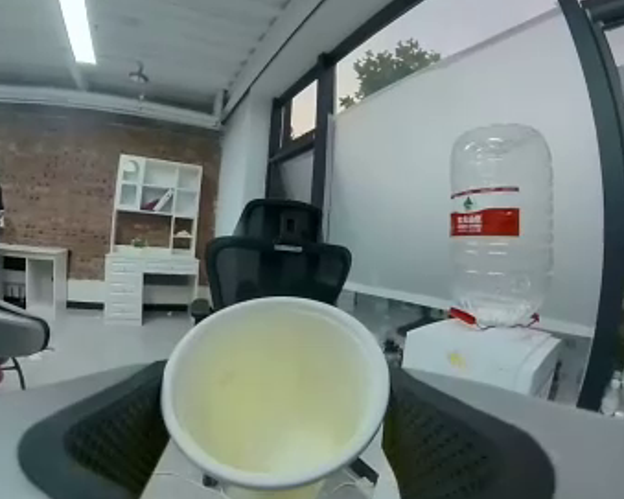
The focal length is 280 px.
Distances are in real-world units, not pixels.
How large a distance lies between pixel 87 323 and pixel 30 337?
3.00m

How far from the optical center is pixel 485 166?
0.55 m

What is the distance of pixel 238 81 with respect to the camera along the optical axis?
8.952 ft

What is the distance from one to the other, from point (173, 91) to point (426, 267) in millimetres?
3424

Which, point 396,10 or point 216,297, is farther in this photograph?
point 396,10

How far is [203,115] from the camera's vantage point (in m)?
3.07

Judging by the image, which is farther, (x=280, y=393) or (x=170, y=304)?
(x=170, y=304)

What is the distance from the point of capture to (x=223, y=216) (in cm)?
311.8

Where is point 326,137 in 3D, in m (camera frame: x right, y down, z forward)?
(0.122, -0.842, 2.015)

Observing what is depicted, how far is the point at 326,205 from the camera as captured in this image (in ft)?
6.63

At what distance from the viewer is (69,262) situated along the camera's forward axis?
8.248 ft

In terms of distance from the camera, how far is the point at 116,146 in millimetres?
2695

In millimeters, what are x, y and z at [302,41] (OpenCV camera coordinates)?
(-32, -1634, 1889)

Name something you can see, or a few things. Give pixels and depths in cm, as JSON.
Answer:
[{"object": "cup", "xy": [275, 394], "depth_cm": 9.4}]

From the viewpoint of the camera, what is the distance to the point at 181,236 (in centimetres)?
316.2

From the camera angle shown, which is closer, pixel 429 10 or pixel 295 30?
pixel 429 10

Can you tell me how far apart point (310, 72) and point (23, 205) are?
11.404ft

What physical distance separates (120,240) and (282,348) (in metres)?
3.50
